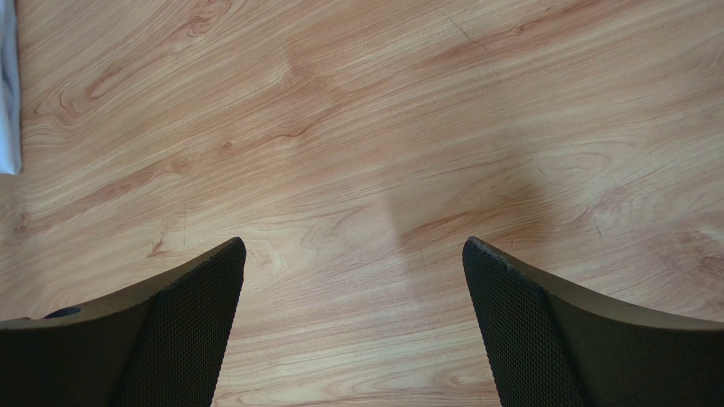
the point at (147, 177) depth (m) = 0.304
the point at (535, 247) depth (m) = 0.194
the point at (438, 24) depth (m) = 0.211
